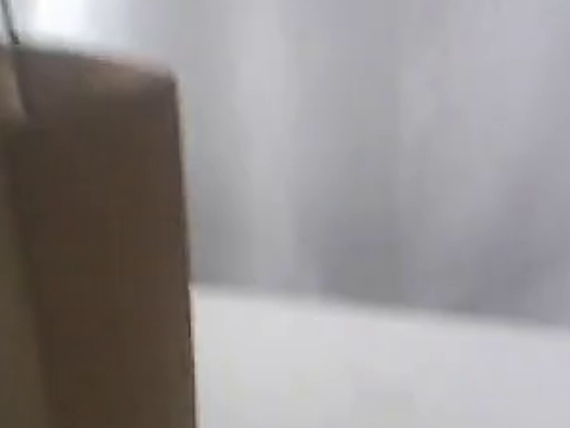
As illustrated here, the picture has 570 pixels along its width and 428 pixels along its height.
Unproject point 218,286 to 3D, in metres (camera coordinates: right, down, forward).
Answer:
(-0.059, 0.064, 0.847)

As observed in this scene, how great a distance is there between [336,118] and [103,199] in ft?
1.549

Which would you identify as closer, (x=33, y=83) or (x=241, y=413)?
(x=33, y=83)

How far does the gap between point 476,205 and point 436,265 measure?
0.066 metres

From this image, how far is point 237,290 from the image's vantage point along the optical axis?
33.16 inches

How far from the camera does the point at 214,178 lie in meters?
0.807

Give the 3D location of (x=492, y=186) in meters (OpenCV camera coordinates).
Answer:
(0.166, -0.023, 0.752)

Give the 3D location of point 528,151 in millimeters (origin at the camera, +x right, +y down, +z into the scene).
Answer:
(190, -49, 731)

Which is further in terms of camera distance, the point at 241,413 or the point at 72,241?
the point at 241,413

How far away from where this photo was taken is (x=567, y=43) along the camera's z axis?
68.6 centimetres

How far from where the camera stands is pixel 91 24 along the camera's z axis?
30.00 inches

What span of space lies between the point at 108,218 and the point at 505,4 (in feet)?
1.523

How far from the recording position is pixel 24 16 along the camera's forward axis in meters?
0.772

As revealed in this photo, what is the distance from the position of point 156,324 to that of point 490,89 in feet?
1.470

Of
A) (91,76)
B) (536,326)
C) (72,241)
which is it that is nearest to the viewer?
(72,241)

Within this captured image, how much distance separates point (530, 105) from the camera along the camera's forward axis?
2.342ft

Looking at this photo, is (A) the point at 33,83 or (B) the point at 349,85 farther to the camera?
(B) the point at 349,85

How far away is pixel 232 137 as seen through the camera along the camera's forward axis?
0.784 meters

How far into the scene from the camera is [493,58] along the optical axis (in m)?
0.703

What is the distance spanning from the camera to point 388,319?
74.4 centimetres

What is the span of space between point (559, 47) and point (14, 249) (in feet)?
1.687

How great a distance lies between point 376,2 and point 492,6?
0.275ft

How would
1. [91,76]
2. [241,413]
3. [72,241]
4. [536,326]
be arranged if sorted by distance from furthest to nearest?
[536,326] → [241,413] → [91,76] → [72,241]
